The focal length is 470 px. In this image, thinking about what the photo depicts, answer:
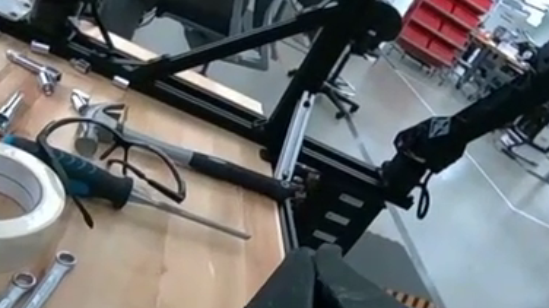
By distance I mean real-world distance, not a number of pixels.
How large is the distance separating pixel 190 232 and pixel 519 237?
12.319 feet

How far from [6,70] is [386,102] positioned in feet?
13.792

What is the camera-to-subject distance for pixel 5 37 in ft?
2.079

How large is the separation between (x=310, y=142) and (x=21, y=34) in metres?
0.447

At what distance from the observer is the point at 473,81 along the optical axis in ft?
16.829

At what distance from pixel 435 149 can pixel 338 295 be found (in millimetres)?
741

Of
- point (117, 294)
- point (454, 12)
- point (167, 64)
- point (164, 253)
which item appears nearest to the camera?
point (117, 294)

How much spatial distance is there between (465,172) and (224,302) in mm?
4335

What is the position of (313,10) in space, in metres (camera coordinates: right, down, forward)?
(0.053, -0.196, 0.668)

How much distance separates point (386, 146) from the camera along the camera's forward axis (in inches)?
139.34

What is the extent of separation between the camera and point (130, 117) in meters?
0.623

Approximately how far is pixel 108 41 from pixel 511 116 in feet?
1.951

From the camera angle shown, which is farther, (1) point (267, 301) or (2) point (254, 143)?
(2) point (254, 143)

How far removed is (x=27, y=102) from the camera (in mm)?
535

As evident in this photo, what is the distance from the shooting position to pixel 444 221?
3145 mm

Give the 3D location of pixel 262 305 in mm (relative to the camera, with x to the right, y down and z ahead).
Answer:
(-2, 24, 74)

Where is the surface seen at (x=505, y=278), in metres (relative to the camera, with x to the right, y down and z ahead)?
(1.424, 0.765, 2.855)

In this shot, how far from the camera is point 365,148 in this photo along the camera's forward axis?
332.7cm

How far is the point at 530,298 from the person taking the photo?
109.72 inches

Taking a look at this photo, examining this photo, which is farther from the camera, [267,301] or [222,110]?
[222,110]

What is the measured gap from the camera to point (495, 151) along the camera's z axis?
5435mm

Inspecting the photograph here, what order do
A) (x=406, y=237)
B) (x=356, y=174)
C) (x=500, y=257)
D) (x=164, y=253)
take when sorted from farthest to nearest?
(x=500, y=257) → (x=406, y=237) → (x=356, y=174) → (x=164, y=253)

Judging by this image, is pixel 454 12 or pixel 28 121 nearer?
pixel 28 121
